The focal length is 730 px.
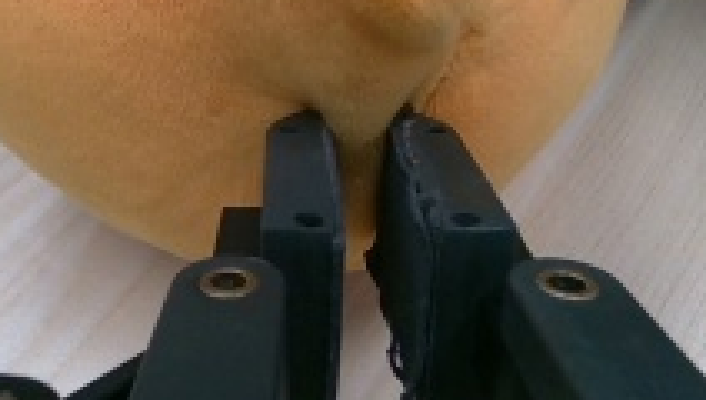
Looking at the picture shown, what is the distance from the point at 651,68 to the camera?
20.5 cm

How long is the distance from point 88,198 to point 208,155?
0.030 m

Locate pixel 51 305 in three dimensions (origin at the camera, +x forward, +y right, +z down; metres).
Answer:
(0.158, -0.067, 0.023)

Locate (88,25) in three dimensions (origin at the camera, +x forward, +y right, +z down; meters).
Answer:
(0.093, -0.035, -0.023)

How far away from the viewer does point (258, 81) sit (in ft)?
0.318

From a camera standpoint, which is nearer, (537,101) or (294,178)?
(294,178)

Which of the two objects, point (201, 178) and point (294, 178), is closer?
point (294, 178)

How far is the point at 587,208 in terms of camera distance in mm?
175

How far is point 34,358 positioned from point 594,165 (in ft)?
0.451

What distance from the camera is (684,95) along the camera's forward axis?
0.199 m

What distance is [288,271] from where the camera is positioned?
3.00 inches

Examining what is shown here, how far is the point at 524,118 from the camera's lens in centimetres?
11.8

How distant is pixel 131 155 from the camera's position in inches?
4.18

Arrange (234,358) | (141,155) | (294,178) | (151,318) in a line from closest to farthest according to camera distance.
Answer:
(234,358) < (294,178) < (141,155) < (151,318)

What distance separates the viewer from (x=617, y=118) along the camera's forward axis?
193 millimetres

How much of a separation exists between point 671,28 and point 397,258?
163 mm

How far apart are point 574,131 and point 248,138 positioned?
115 mm

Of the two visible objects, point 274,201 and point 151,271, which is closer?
point 274,201

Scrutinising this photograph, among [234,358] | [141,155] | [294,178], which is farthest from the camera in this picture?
[141,155]

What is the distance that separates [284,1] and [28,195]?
117 millimetres

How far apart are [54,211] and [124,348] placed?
44 mm

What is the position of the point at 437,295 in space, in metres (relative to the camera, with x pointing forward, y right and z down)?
(0.079, 0.009, 0.010)

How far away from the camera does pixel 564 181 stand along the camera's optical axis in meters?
0.180
